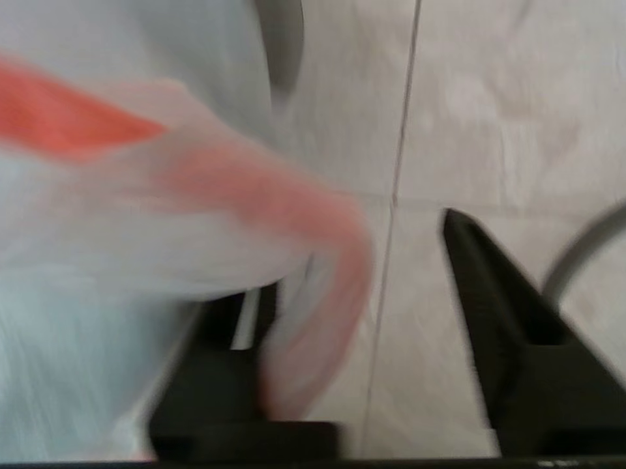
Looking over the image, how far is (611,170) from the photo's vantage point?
29.8cm

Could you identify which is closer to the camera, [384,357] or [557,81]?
[557,81]

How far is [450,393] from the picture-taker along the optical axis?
1.361ft

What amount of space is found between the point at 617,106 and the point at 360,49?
0.18 meters

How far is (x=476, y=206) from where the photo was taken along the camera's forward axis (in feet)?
1.09

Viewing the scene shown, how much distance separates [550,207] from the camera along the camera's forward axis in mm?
317

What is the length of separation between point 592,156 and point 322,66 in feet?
0.69

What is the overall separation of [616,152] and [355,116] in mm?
194

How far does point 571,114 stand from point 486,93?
2.37 inches

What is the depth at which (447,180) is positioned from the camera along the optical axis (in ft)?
1.10

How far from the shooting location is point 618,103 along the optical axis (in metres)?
0.28

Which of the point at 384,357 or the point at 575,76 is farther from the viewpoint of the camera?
the point at 384,357

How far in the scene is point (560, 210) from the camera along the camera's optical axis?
316mm

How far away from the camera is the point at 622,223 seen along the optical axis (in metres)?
0.32

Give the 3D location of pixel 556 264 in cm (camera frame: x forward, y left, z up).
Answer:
(33.7, -20.1, -2.5)

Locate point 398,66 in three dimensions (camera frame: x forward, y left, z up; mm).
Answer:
(311, -64, 125)
